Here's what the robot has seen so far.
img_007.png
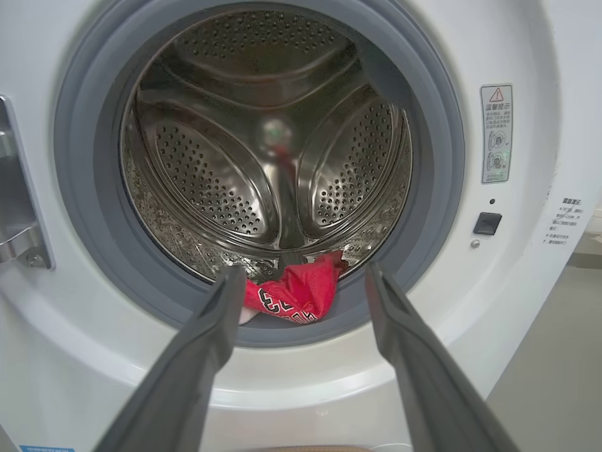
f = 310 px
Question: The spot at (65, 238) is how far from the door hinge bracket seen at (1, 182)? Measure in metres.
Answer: Taking depth into account, the door hinge bracket seen at (1, 182) and the spot at (65, 238) are 0.059 m apart.

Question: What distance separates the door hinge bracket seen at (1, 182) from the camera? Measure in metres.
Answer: From the lens, the door hinge bracket seen at (1, 182) is about 0.233 m away.

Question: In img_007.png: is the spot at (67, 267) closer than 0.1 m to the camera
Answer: No.

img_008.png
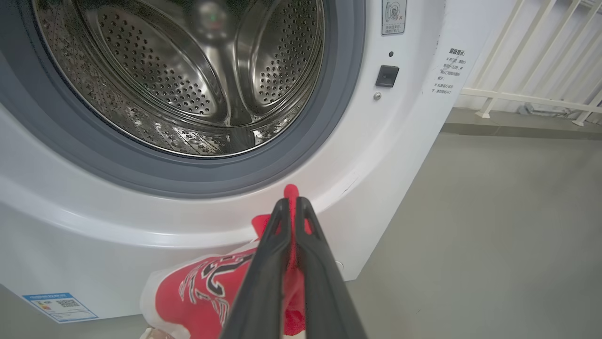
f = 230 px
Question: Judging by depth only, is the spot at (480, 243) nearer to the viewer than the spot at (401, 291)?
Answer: No.

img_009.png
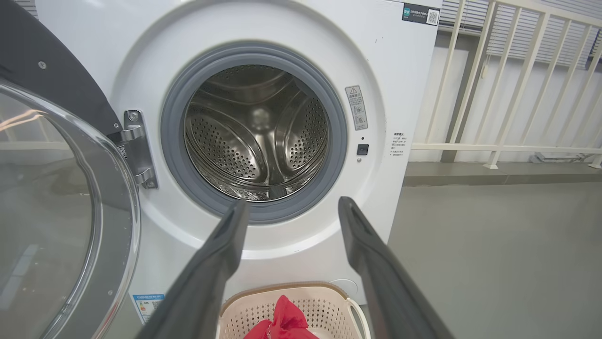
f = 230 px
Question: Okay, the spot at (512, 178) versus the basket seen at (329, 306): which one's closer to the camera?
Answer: Of the basket seen at (329, 306) and the spot at (512, 178), the one nearer the lens is the basket seen at (329, 306).

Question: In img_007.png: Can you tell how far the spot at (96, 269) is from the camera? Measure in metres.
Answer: The distance from the camera to the spot at (96, 269) is 0.265 m.

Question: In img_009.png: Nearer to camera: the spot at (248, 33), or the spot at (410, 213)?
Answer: Between the spot at (248, 33) and the spot at (410, 213), the one that comes first in depth is the spot at (248, 33).

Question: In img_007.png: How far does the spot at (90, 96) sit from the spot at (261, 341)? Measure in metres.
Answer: The vector from the spot at (261, 341) to the spot at (90, 96) has a length of 0.247 m.

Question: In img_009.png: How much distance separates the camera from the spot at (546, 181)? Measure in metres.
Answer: Along the camera's viewing axis, the spot at (546, 181) is 1.642 m out.

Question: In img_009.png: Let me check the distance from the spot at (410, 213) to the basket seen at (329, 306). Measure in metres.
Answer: Between the spot at (410, 213) and the basket seen at (329, 306), the distance is 0.846 m.

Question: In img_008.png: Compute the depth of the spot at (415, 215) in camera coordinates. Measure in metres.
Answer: Looking through the camera, the spot at (415, 215) is about 0.825 m away.

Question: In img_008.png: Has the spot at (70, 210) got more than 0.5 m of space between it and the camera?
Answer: No.

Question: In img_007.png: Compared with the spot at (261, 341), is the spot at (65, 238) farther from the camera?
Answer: No.

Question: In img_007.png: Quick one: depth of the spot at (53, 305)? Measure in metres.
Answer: Judging by eye, the spot at (53, 305) is 0.290 m from the camera.

